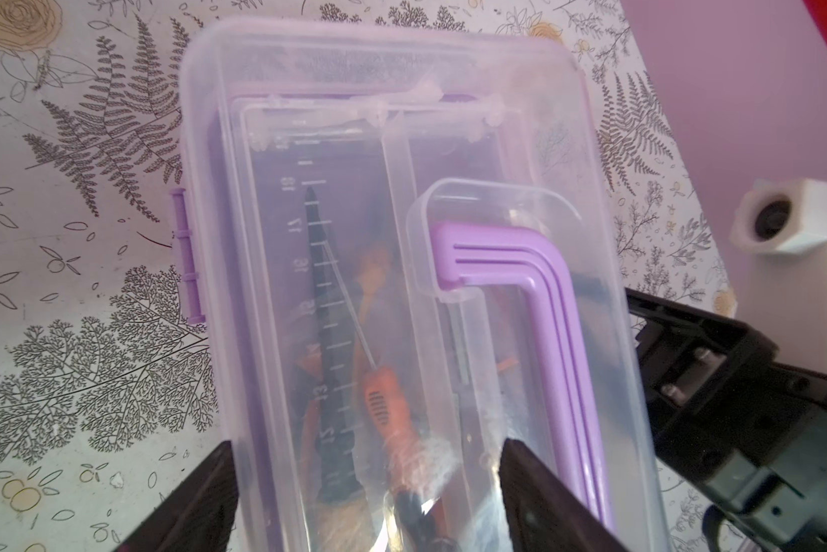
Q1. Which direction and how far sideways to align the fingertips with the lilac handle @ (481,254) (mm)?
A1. Right: 33 millimetres

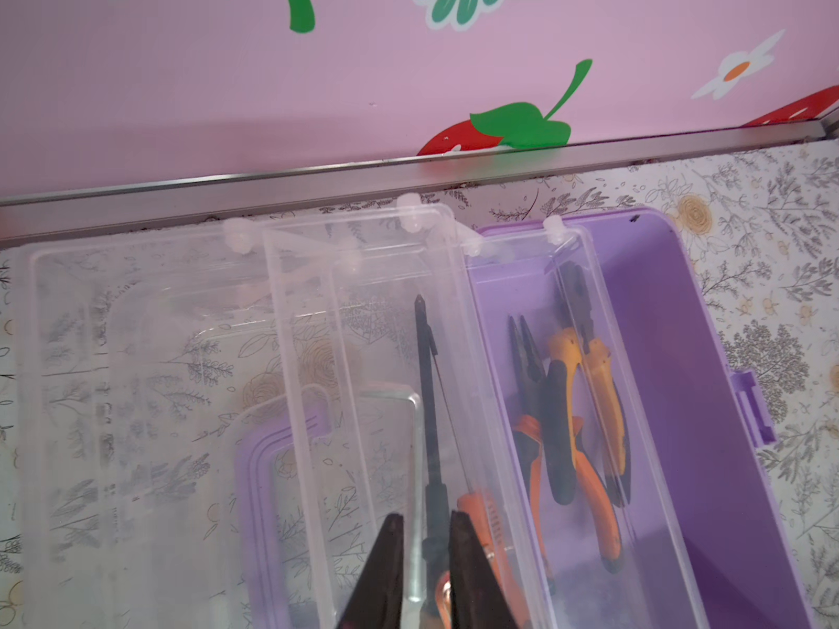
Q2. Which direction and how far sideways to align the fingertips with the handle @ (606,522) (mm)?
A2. Right: 129 millimetres

